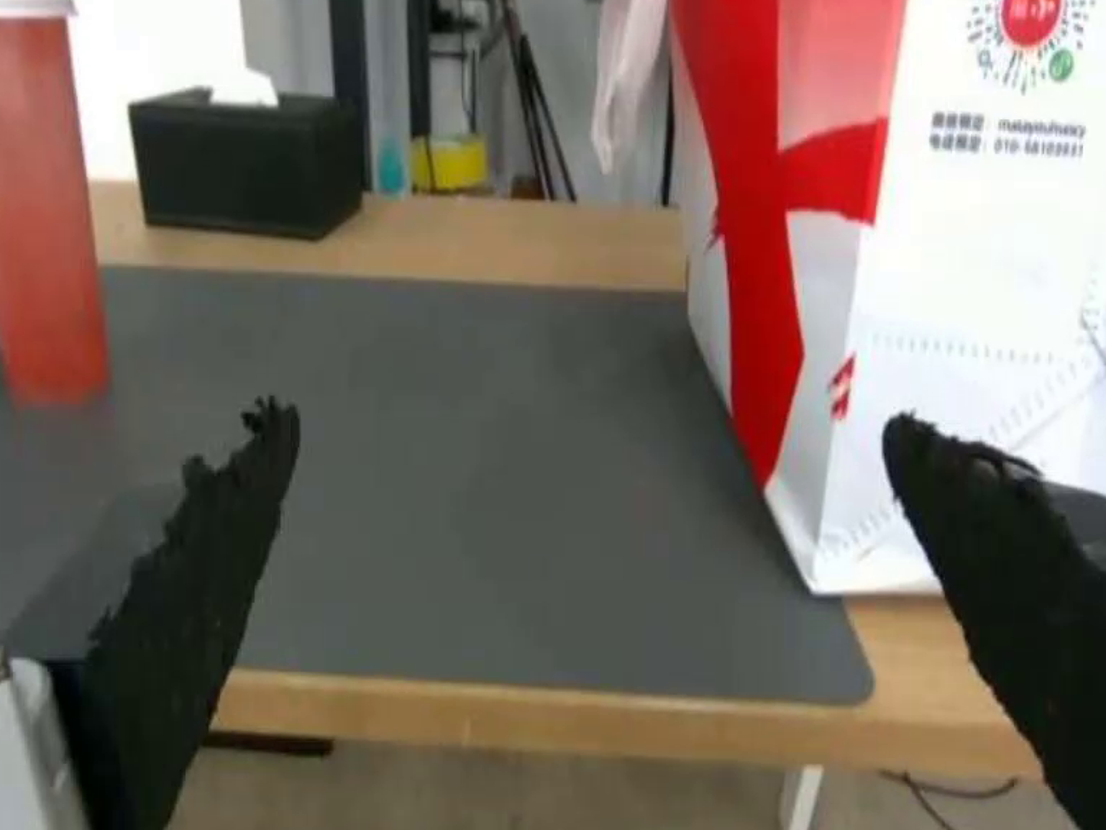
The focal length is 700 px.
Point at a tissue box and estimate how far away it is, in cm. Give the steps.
Pixel: (222, 166)
Edge pixels: (135, 154), (361, 171)
Size in pixels = √((361 - 135)² + (171 - 154)²) = 227 px
Real size ≈ 23.2 cm
Depth = focal length × real size / size in pixels = 700 × 23.2 / 227 = 71.5 cm
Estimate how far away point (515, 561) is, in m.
0.355
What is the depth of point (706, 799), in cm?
121.5
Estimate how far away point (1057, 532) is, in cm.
8.7
